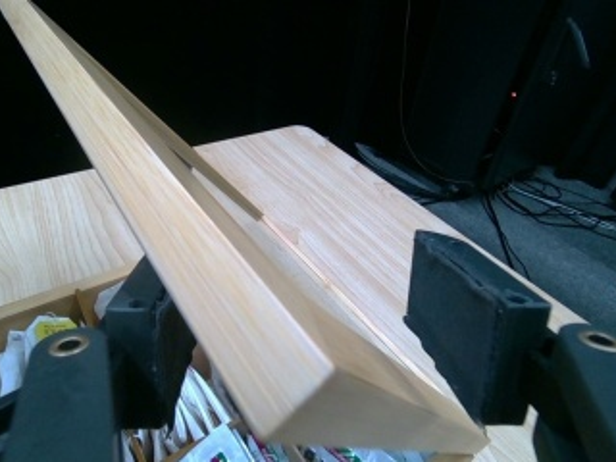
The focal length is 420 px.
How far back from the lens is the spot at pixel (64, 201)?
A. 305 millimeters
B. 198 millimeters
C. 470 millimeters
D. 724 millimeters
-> C
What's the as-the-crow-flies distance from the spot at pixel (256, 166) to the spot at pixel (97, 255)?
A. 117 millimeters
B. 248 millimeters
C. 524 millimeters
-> B
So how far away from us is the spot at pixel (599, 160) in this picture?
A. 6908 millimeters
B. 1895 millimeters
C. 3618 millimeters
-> B
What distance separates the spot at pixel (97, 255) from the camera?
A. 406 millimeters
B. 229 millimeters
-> A
